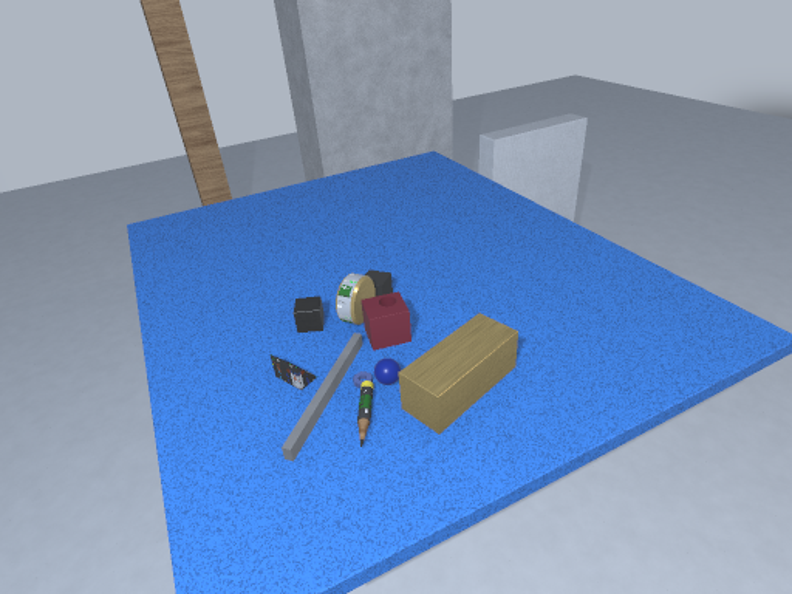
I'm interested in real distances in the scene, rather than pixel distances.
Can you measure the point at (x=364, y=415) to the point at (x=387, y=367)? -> approximately 8 centimetres
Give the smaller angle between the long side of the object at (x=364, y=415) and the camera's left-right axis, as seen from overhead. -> approximately 89°
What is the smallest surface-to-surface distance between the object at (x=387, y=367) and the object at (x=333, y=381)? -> approximately 5 centimetres
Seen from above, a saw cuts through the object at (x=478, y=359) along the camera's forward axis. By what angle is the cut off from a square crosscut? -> approximately 45°
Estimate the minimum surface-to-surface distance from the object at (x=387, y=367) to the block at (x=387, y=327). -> approximately 6 centimetres
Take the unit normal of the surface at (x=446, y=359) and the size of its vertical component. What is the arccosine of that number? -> approximately 0°
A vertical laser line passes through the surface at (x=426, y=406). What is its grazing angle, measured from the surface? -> approximately 0°
